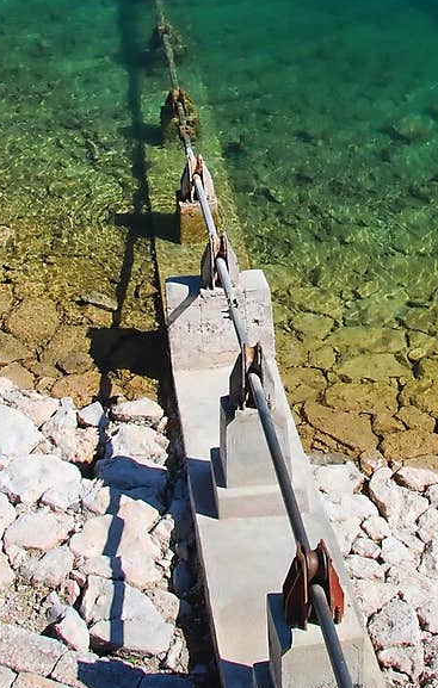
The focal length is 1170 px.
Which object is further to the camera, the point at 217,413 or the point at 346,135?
the point at 346,135

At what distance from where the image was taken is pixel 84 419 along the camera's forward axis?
10051 millimetres

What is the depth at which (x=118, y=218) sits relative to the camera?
13.0m

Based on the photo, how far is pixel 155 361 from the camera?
10823 millimetres

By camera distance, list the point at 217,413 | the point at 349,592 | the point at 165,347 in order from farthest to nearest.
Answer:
the point at 165,347, the point at 217,413, the point at 349,592

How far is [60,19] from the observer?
16.9 metres

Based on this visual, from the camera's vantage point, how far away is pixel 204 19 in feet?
55.5

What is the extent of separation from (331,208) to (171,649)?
6.84 metres

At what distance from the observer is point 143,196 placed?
13353mm

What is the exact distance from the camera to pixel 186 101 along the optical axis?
14.7 meters

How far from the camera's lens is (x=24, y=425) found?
986 cm

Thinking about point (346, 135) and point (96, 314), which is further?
point (346, 135)

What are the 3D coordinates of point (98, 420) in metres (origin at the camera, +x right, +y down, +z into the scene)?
(-1.01, 0.64, 10.04)

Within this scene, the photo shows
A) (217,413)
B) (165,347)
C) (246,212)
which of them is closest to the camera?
(217,413)

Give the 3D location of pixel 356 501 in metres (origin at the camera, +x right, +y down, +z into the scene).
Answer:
(1.10, 1.26, 9.41)

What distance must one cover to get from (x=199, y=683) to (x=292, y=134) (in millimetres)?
8670

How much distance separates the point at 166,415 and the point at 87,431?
67 cm

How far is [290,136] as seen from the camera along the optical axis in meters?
14.5

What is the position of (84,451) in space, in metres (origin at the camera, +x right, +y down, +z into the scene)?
(-1.09, 0.86, 9.67)

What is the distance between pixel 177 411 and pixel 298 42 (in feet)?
27.4

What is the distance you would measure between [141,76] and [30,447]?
7.49m

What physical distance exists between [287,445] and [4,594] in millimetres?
2180

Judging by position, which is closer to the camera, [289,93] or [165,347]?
[165,347]
